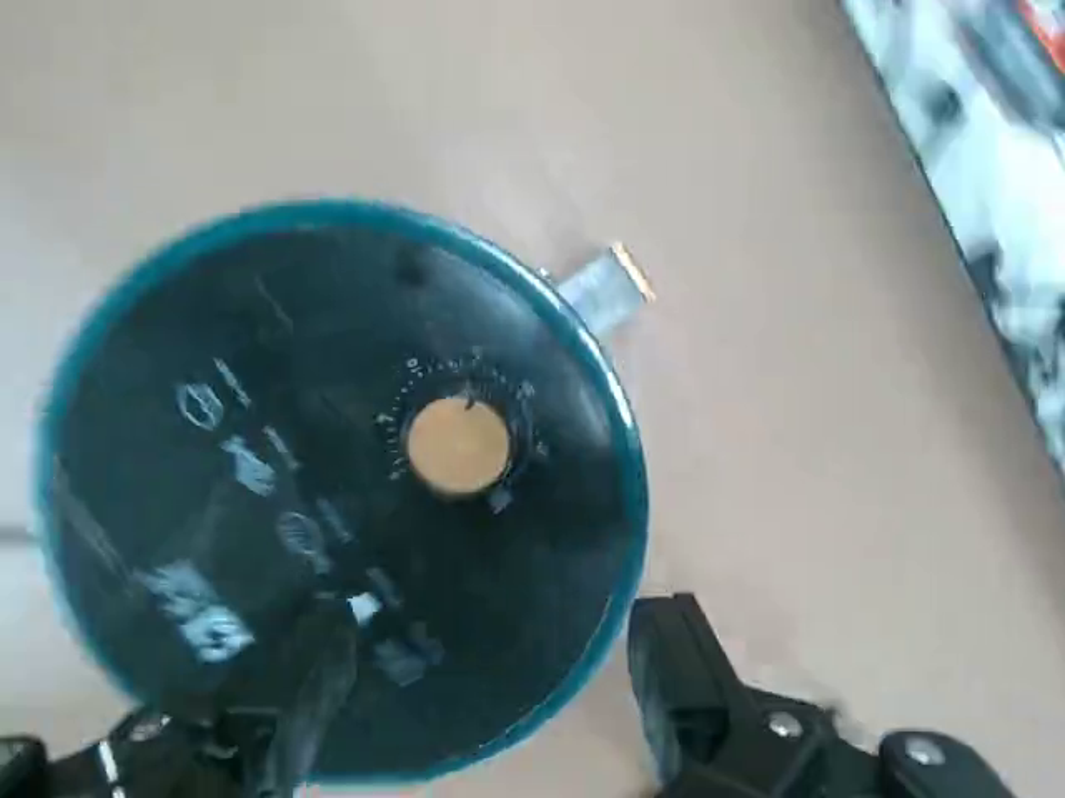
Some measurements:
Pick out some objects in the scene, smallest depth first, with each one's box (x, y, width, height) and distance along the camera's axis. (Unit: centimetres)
1. small silver metal piece: [348, 592, 35, 35]; 22.1 cm
2. small silver metal piece: [559, 243, 97, 94]; 33.2 cm

